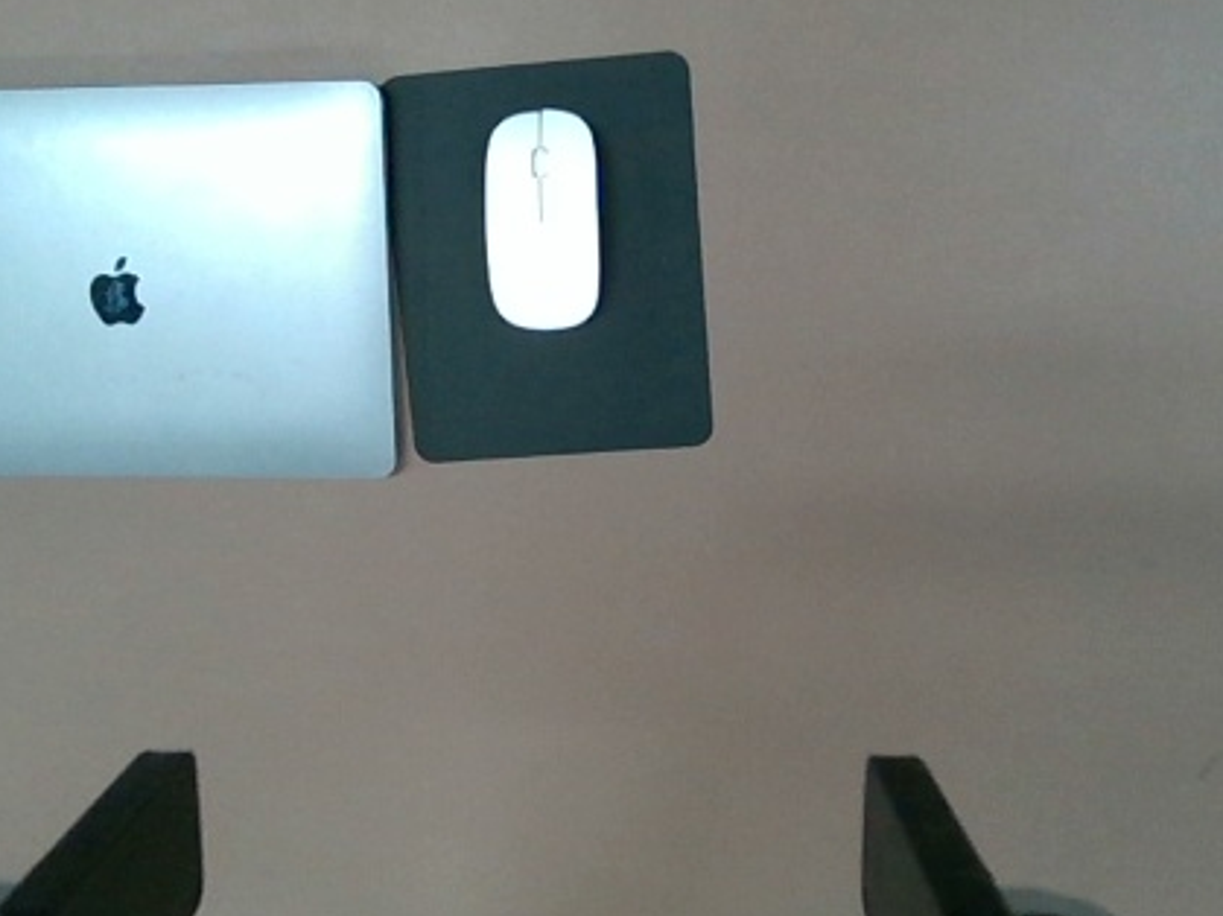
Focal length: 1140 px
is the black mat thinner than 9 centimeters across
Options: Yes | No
No
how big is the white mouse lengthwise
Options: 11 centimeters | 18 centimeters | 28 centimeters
11 centimeters
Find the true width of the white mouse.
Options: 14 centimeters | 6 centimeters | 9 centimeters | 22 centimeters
6 centimeters
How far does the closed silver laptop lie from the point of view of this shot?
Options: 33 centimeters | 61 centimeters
61 centimeters
